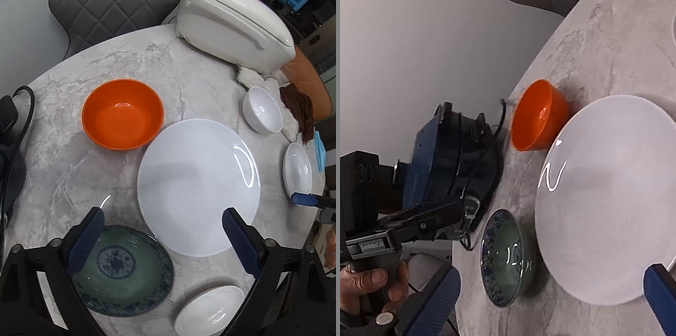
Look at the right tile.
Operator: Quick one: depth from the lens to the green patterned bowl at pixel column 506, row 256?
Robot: 42.5 cm
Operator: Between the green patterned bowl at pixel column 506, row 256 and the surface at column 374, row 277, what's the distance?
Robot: 25.2 cm
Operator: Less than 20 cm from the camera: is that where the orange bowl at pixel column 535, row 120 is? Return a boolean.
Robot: false
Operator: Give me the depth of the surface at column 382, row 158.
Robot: 123.9 cm
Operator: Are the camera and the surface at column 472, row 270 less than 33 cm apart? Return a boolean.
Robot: false
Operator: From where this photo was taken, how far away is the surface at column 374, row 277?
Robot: 22.1 cm
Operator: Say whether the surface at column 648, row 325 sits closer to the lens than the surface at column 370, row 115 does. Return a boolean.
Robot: true
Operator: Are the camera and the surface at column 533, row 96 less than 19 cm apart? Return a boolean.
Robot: false
